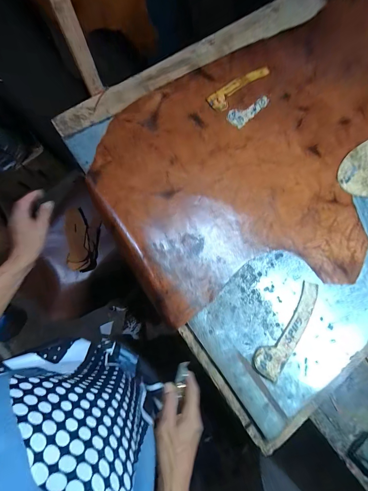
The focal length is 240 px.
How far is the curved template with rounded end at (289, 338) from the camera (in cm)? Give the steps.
Opposite edges: (314, 283), (260, 376)
Real span: about 21.4 cm
Span in the image = sqrt((314 - 260)^2 + (376 - 283)^2) = 108 px
Distance from the camera = focal length * real span / span in the image = 240 * 21.4 / 108 = 47.6 cm
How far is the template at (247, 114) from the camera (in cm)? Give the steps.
Opposite edges: (231, 124), (265, 95)
Real span: about 11.7 cm
Span in the image = sqrt((265 - 231)^2 + (124 - 95)^2) = 45 px
Distance from the camera = focal length * real span / span in the image = 240 * 11.7 / 45 = 62.4 cm
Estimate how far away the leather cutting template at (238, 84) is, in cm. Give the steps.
Opposite edges: (211, 107), (268, 68)
Real span: about 18.6 cm
Span in the image = sqrt((268 - 211)^2 + (107 - 68)^2) = 69 px
Distance from the camera = focal length * real span / span in the image = 240 * 18.6 / 69 = 64.7 cm
